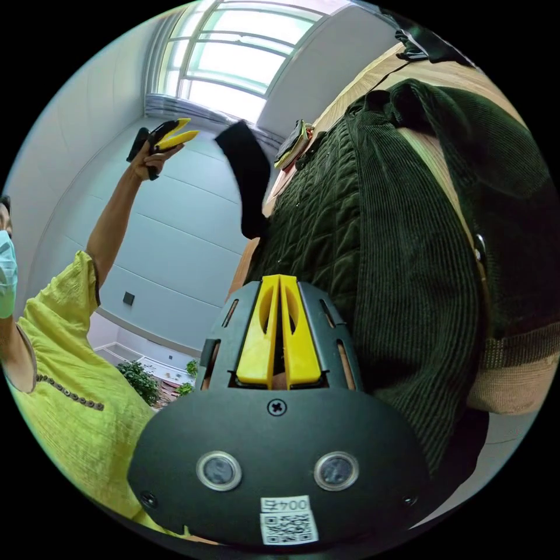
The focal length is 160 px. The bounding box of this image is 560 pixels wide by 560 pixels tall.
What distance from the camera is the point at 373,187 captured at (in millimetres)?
139

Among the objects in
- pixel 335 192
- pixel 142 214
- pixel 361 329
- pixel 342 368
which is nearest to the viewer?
pixel 342 368

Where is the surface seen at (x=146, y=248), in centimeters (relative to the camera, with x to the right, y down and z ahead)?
(-111.2, -29.7, 105.2)

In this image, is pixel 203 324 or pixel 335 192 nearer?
pixel 335 192

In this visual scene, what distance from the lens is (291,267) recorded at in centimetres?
25.3

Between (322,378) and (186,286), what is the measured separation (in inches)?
54.28

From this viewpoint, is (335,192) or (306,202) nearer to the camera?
(335,192)

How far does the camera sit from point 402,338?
0.242 ft

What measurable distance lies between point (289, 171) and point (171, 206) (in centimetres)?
108.5

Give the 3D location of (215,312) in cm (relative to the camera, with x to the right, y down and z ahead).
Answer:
(-55.1, 23.3, 128.3)

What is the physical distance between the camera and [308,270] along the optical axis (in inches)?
7.58

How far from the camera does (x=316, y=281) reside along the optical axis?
6.75 inches

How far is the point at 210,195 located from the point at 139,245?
788mm

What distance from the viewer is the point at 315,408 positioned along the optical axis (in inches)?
1.73

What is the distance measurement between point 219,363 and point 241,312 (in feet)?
0.098

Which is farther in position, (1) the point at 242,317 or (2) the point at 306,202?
(2) the point at 306,202

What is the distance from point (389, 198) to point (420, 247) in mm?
67

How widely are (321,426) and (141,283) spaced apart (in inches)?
59.54

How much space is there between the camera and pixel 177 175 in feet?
3.966

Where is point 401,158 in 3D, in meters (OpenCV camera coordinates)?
(0.119, -0.124, 0.106)

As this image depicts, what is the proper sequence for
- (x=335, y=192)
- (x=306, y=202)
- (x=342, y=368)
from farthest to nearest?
(x=306, y=202)
(x=335, y=192)
(x=342, y=368)

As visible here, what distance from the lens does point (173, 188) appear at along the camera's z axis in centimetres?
118.2

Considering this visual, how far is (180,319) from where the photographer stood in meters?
1.168
